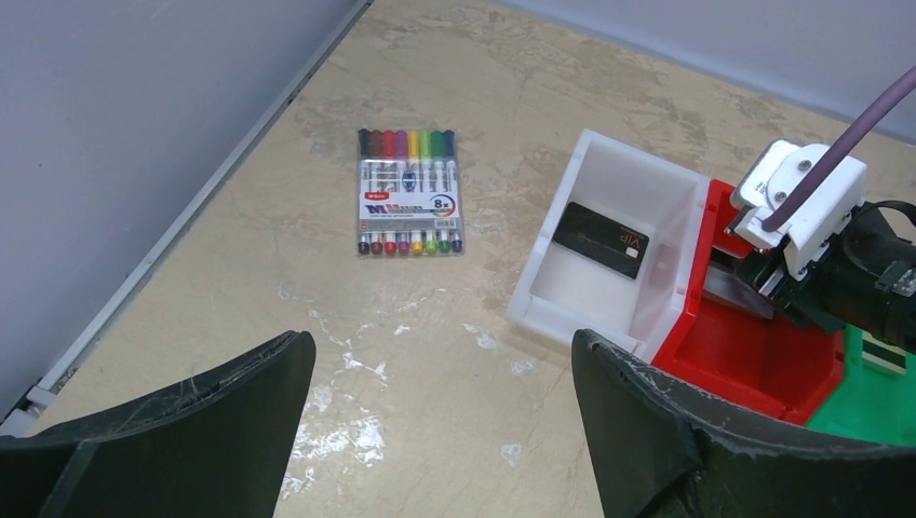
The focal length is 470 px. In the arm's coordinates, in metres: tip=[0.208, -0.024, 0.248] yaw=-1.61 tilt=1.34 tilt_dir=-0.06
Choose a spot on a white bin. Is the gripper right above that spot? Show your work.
White bin: at (574, 296)
Going straight down, the gripper lands at: (425, 447)
Gap right in the image ≈ 0.131 m
Gap up in the image ≈ 0.132 m
Image right, in the arm's axes = (cos(yaw), sin(yaw)) = (cos(-1.61), sin(-1.61)) = (-0.039, -0.999)
Image up, in the arm's axes = (-sin(yaw), cos(yaw)) = (0.999, -0.039)
Move = gap right × image right + gap up × image up = 0.131 × (-0.039, -0.999) + 0.132 × (0.999, -0.039) = (0.127, -0.136) m
New position = tip + move = (0.208, -0.024) + (0.127, -0.136) = (0.335, -0.160) m
Distance to move = √(0.127² + (-0.136)²) = 0.186 m
Lined up (within 0.02 m)? 0.186 ≥ 0.02, so no
